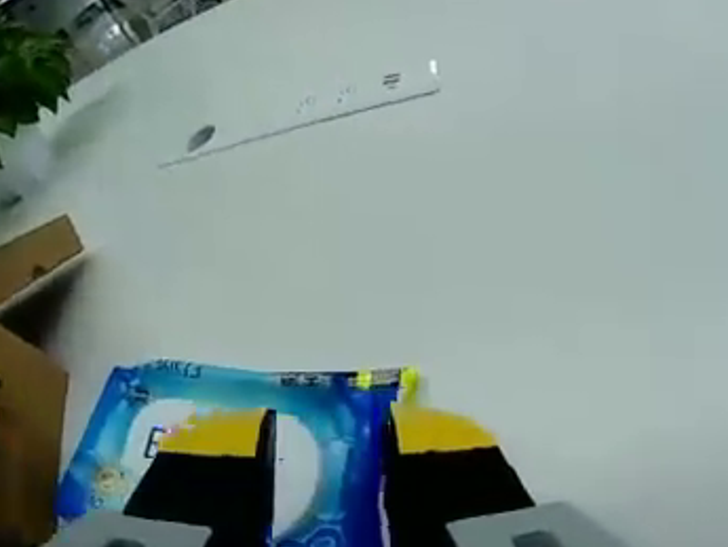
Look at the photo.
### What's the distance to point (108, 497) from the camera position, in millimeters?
180

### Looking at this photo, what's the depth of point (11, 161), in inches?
21.6

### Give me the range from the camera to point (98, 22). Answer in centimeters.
416.3

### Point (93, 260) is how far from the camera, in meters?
0.377

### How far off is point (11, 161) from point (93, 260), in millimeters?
397

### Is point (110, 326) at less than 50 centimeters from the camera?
Yes

